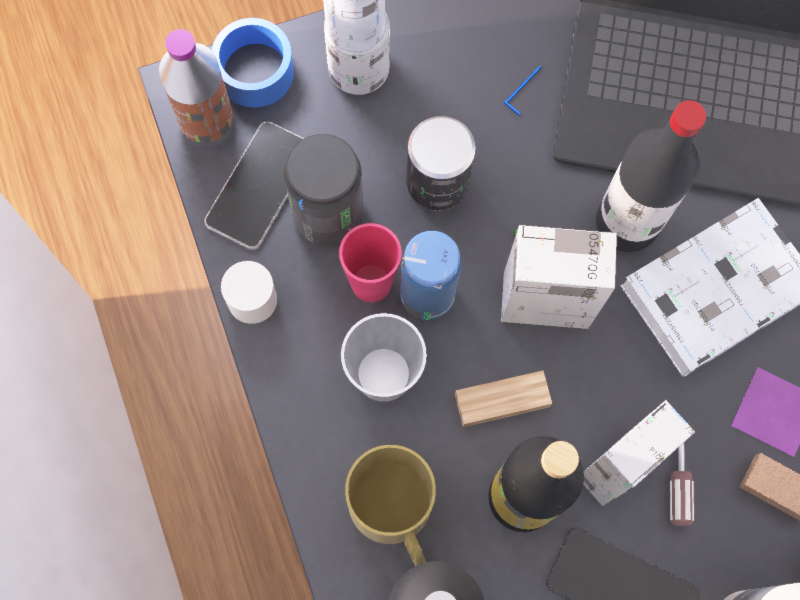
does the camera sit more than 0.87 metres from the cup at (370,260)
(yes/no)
yes
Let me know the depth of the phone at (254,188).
1.43 metres
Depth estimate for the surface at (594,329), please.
1.39 metres
